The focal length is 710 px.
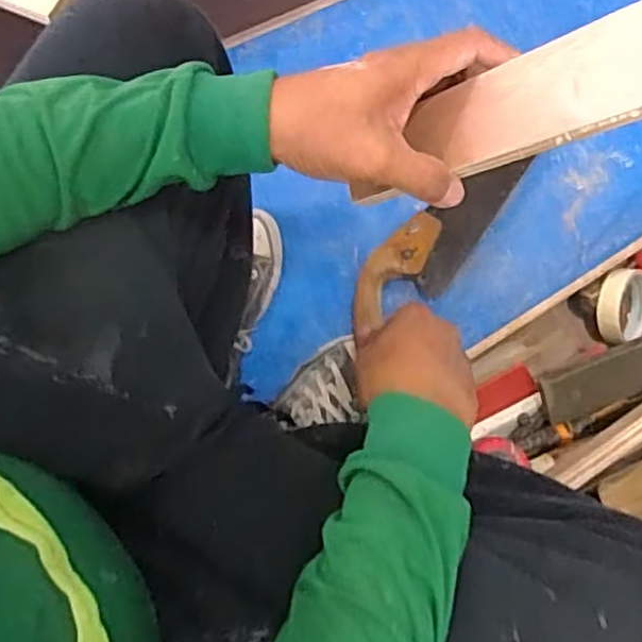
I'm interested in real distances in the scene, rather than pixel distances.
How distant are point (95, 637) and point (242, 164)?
25.1cm

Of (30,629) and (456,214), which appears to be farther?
(456,214)

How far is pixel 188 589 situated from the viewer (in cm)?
48.6

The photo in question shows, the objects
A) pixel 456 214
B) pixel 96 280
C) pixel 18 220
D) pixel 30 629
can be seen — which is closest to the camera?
pixel 30 629

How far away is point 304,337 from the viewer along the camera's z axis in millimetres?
865

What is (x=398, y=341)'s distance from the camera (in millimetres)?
505

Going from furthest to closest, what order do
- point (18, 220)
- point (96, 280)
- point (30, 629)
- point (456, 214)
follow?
1. point (456, 214)
2. point (96, 280)
3. point (18, 220)
4. point (30, 629)

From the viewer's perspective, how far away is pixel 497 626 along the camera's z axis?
0.436 metres

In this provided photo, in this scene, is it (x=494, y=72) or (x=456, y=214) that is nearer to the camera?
(x=494, y=72)

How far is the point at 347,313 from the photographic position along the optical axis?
85.7 cm

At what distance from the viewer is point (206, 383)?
0.473 m

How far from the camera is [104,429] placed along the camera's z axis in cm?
47.3

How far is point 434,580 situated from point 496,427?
38.5cm

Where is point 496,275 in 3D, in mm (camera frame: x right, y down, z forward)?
(214, -60, 854)

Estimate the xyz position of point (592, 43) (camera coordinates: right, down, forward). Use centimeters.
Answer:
(13.6, -13.8, 32.5)

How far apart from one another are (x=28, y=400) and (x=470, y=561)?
286mm

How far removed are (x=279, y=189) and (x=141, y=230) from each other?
41.8cm

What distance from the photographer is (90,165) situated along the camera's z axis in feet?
1.286

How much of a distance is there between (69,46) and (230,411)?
10.36 inches

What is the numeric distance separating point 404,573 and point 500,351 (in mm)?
432

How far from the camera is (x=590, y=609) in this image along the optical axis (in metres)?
0.421

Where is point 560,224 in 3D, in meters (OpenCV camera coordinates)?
(0.301, -0.123, 0.864)
